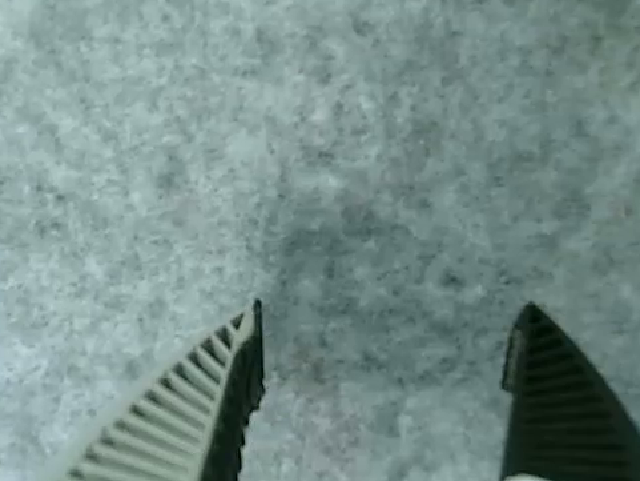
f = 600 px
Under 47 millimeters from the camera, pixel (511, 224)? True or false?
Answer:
False.
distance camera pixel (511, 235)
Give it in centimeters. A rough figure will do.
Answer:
About 12 centimeters.
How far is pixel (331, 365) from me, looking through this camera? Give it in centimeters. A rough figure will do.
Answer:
About 12 centimeters.
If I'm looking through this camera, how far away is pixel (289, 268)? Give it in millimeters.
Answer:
About 122 millimeters.
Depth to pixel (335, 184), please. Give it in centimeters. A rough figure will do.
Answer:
About 12 centimeters.
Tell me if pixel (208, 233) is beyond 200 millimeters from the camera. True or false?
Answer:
False.
